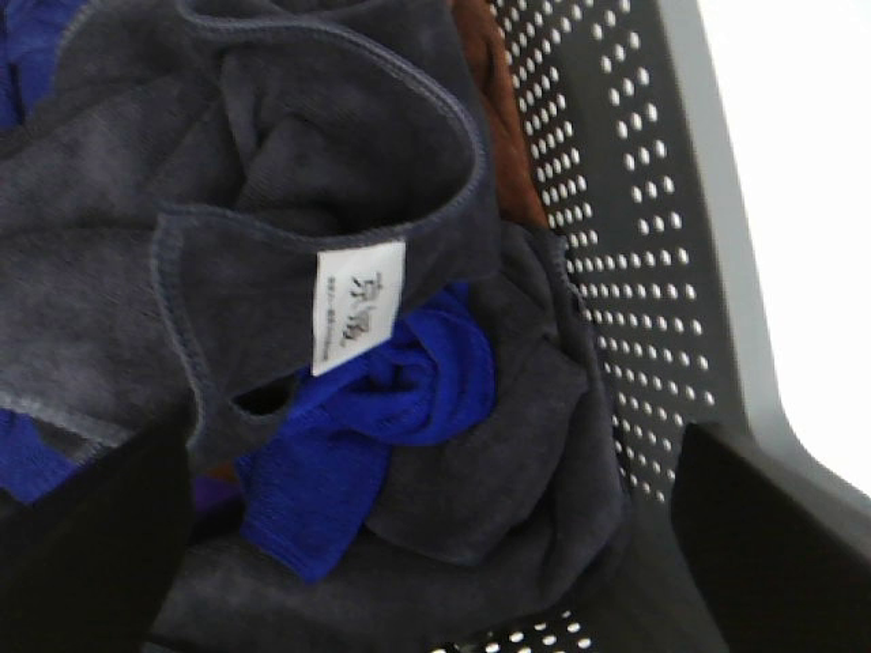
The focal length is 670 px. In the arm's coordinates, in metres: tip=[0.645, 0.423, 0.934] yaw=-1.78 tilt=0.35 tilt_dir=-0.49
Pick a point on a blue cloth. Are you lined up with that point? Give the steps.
Blue cloth: at (366, 422)
Going straight down, the gripper lands at: (389, 369)
Error right in the image ≈ -0.009 m
Error up in the image ≈ -0.020 m
Image right, in the arm's axes = (cos(yaw), sin(yaw)) = (cos(-1.78), sin(-1.78)) = (-0.208, -0.978)
Image up, in the arm's axes = (-sin(yaw), cos(yaw)) = (0.978, -0.208)
Move = error right × image right + error up × image up = -0.009 × (-0.208, -0.978) + (-0.020) × (0.978, -0.208) = (-0.018, 0.013) m
Target = tip + move = (0.645, 0.423) + (-0.018, 0.013) = (0.627, 0.436) m
Distance to move = √((-0.018)² + 0.013²) = 0.022 m
Lined up (within 0.02 m)? 0.022 ≥ 0.02, so no
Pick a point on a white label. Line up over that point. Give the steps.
White label: at (358, 302)
Going straight down, the gripper lands at: (389, 369)
Error right in the image ≈ -0.013 m
Error up in the image ≈ 0.028 m
Image right, in the arm's axes = (cos(yaw), sin(yaw)) = (cos(-1.78), sin(-1.78)) = (-0.208, -0.978)
Image up, in the arm's axes = (-sin(yaw), cos(yaw)) = (0.978, -0.208)
Move = error right × image right + error up × image up = -0.013 × (-0.208, -0.978) + 0.028 × (0.978, -0.208) = (0.030, 0.007) m
Target = tip + move = (0.645, 0.423) + (0.030, 0.007) = (0.675, 0.430) m
Distance to move = √(0.030² + 0.007²) = 0.031 m
Lined up to begin with (within 0.02 m)? 0.031 ≥ 0.02, so no
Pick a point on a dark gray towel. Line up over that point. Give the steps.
Dark gray towel: at (271, 148)
Going straight down, the gripper lands at: (389, 369)
Error right in the image ≈ -0.039 m
Error up in the image ≈ 0.073 m
Image right, in the arm's axes = (cos(yaw), sin(yaw)) = (cos(-1.78), sin(-1.78)) = (-0.208, -0.978)
Image up, in the arm's axes = (-sin(yaw), cos(yaw)) = (0.978, -0.208)
Move = error right × image right + error up × image up = -0.039 × (-0.208, -0.978) + 0.073 × (0.978, -0.208) = (0.080, 0.023) m
Target = tip + move = (0.645, 0.423) + (0.080, 0.023) = (0.725, 0.446) m
Distance to move = √(0.080² + 0.023²) = 0.083 m
Lined up to begin with (within 0.02 m)? 0.083 ≥ 0.02, so no
